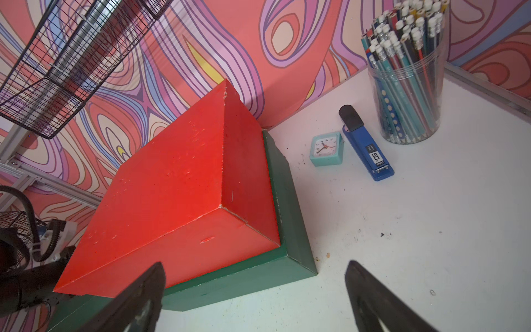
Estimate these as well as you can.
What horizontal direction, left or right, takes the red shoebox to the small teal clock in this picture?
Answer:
Right.
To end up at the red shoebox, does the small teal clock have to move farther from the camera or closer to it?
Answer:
Closer.
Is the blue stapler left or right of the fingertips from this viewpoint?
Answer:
Right.
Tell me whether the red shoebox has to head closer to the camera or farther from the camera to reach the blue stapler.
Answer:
Farther.
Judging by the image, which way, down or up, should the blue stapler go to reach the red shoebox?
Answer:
Down.
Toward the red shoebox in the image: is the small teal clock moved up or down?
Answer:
Down.
